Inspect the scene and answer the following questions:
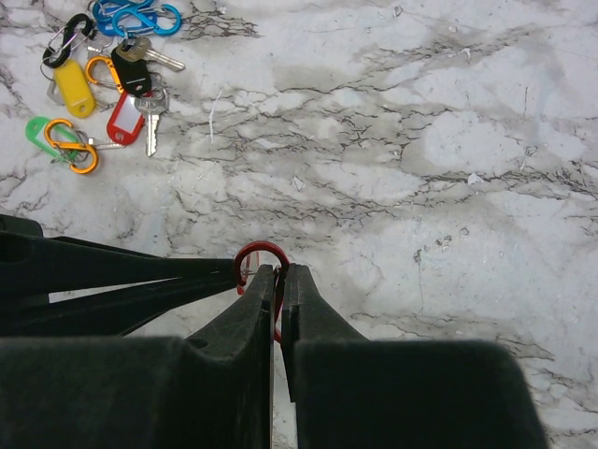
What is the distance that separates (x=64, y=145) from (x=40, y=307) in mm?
225

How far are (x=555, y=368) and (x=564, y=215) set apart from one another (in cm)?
10.2

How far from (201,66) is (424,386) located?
0.971ft

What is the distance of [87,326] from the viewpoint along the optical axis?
108mm

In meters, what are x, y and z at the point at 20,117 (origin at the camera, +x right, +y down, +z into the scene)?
(-0.228, -0.088, 0.295)

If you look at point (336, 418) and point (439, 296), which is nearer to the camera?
point (336, 418)

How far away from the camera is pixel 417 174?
0.847ft

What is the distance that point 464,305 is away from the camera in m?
0.25

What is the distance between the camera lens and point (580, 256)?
0.800ft

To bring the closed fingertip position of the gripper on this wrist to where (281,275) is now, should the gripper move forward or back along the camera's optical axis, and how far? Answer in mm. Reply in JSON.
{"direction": "back", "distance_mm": 20}

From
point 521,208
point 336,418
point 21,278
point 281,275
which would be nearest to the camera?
point 336,418

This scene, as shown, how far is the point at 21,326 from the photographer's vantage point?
0.10 metres

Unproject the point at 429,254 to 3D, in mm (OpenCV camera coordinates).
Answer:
(89, 20, 255)

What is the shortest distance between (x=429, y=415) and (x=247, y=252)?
4.85 inches

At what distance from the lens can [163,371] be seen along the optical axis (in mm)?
32

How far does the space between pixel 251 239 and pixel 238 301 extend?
0.17 metres

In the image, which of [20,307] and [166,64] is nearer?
[20,307]

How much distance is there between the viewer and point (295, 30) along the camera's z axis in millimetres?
273

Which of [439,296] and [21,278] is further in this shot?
[439,296]

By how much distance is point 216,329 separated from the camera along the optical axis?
3.24 inches

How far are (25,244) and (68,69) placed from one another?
0.821 ft

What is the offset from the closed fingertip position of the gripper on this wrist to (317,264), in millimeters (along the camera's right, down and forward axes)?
(19, 9, 114)

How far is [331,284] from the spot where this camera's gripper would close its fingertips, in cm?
11.8

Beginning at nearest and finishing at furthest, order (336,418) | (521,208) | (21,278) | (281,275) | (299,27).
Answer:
(336,418) < (21,278) < (281,275) < (521,208) < (299,27)

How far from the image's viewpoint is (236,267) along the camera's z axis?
14.9 centimetres

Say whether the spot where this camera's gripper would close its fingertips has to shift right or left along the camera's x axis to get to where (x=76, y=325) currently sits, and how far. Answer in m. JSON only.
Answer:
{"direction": "left", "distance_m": 0.058}

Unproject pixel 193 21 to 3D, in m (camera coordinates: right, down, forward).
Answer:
(-0.083, -0.158, 0.282)
